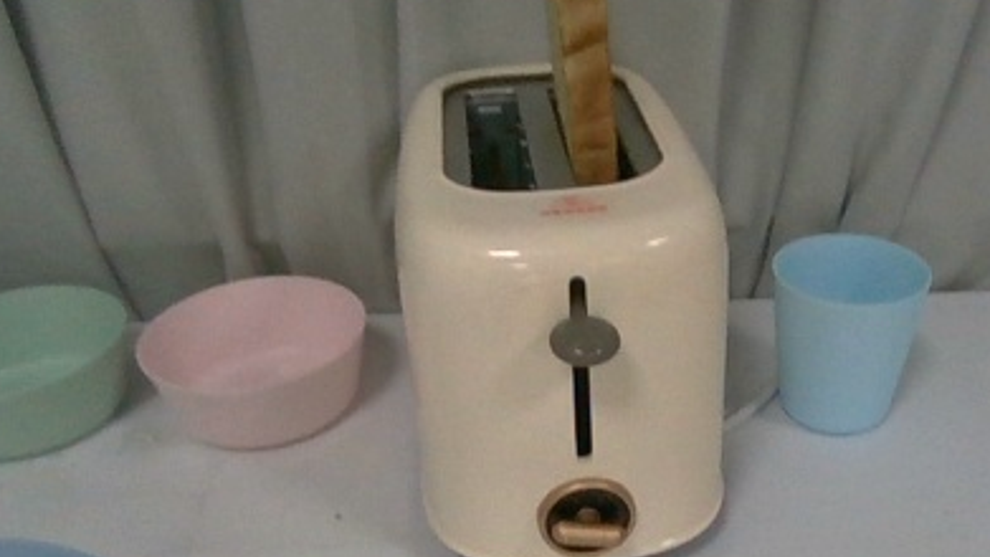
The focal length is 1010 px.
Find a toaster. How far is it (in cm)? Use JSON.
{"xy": [563, 305], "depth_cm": 35.3}
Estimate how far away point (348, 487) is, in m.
0.49
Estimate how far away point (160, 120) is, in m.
0.54
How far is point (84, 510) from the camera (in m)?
0.48
